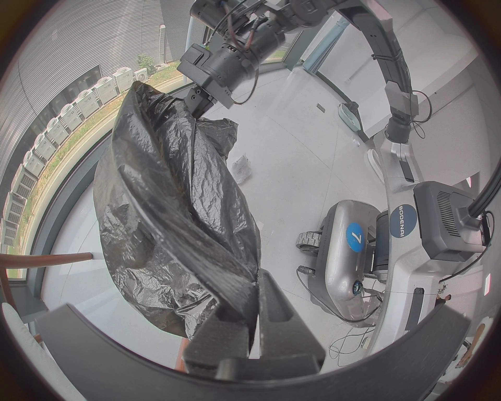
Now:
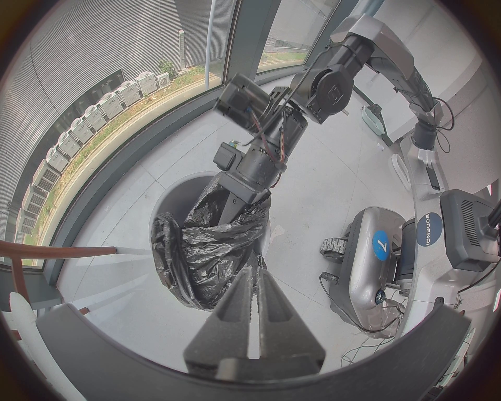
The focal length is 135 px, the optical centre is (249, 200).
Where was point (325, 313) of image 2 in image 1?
[306, 305]
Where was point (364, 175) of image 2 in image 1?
[339, 170]
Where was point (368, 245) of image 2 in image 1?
[342, 237]
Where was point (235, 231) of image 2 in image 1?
moved
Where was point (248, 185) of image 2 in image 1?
moved
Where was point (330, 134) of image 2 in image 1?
[306, 130]
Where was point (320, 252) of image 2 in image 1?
[296, 246]
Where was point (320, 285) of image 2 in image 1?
[298, 279]
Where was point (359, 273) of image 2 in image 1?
[335, 265]
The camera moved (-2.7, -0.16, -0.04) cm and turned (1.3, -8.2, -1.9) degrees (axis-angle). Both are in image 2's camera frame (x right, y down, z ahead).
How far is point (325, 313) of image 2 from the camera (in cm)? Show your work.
Same point in image 1: (306, 305)
Lens distortion: too large to triangulate
Depth: about 43.8 cm
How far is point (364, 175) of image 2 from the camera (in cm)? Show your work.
Same point in image 1: (339, 170)
Lens distortion: too large to triangulate
Depth: about 78.2 cm
